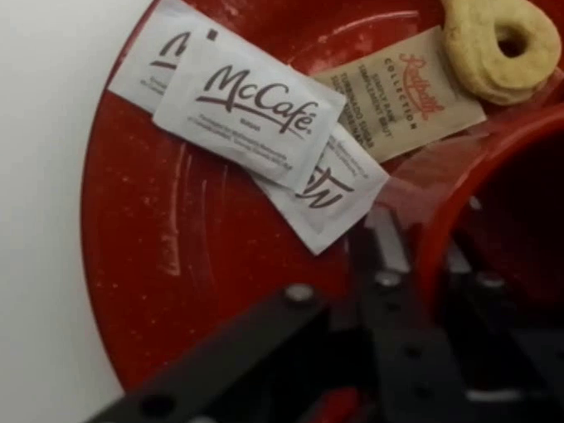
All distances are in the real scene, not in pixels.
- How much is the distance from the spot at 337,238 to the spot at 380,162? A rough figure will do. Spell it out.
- Four centimetres.
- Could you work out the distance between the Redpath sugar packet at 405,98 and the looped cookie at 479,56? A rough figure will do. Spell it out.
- Three centimetres.
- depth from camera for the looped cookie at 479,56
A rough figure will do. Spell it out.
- Twenty-three centimetres.
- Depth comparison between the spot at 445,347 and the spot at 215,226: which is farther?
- The spot at 215,226.
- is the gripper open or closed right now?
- it looks closed or nearly closed, with its jaws close together near the rim of the red cup.
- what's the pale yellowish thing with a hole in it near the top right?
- it looks like a looped, ring-shaped cookie.
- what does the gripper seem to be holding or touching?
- the rim of a red cup, it seems
